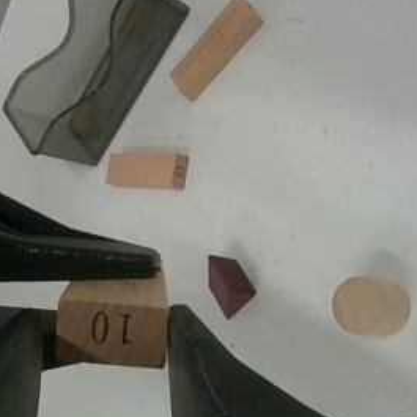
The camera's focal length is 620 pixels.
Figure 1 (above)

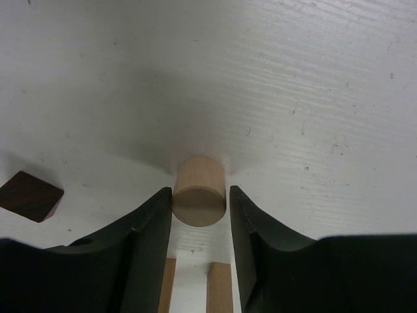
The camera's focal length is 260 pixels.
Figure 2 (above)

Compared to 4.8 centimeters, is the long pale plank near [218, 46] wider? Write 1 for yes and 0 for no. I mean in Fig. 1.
0
